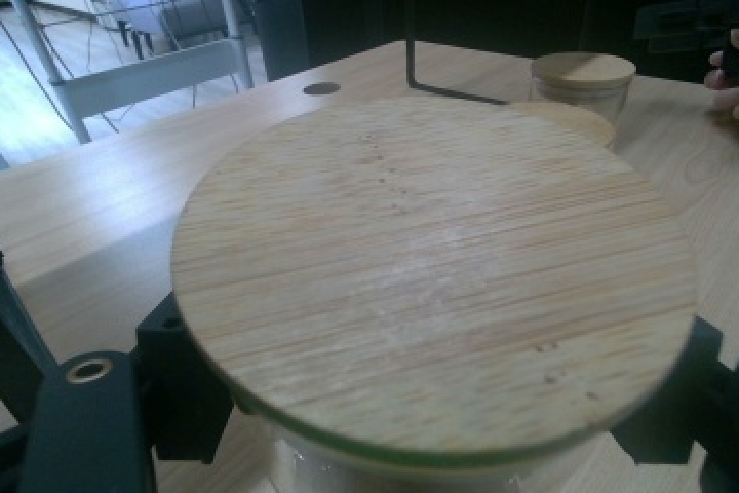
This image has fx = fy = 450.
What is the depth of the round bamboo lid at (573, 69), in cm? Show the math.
Physical span ~ 6.3 cm
Opposite edges: (532, 66), (632, 74)
Span in pixels = sqrt((632 - 532)**2 + (74 - 66)**2) = 100 px
Distance = focal length * physical span / span in pixels = 450 * 6.3 / 100 = 28.4 cm
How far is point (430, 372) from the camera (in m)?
0.06
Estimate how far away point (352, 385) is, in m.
0.05
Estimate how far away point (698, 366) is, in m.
0.07
